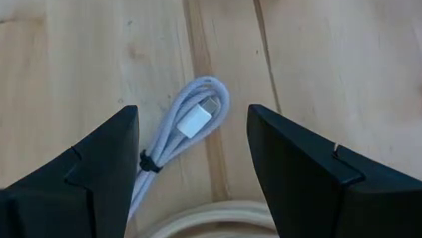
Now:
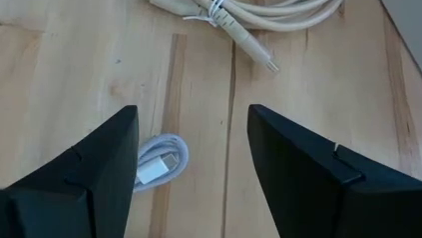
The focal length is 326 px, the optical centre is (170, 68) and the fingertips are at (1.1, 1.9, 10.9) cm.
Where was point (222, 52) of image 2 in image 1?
out of view
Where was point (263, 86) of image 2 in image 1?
out of view
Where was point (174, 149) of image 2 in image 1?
[211, 92]
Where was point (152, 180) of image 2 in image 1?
[198, 131]
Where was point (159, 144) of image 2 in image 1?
[193, 91]
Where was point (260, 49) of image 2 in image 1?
out of view
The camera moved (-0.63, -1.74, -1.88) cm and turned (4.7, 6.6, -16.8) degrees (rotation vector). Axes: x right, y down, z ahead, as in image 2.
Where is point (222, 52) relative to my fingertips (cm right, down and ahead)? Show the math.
In image 1: out of view, so can't triangulate
Depth by eye ≈ 22.6 cm
Right of the camera = (x - centre x) · depth / focal length = (222 - 170) · 22.6 / 326 = 3.6 cm
Down from the camera = (y - centre y) · depth / focal length = (52 - 68) · 22.6 / 326 = -1.1 cm
Offset = (right, down, depth) - fingertips = (3.6, -1.1, 22.6) - (1.1, 1.9, 10.9) = (2.5, -3.0, 11.7) cm
Is that point where the fingertips would close? no
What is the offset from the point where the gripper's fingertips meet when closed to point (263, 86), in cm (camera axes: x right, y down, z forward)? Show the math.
In image 1: out of view, so can't triangulate
Depth by eye ≈ 22.2 cm
Right of the camera = (x - centre x) · depth / focal length = (263 - 170) · 22.2 / 326 = 6.3 cm
Down from the camera = (y - centre y) · depth / focal length = (86 - 68) · 22.2 / 326 = 1.2 cm
Offset = (right, down, depth) - fingertips = (6.3, 1.2, 22.2) - (1.1, 1.9, 10.9) = (5.2, -0.7, 11.3) cm
Is that point where the fingertips would close? no
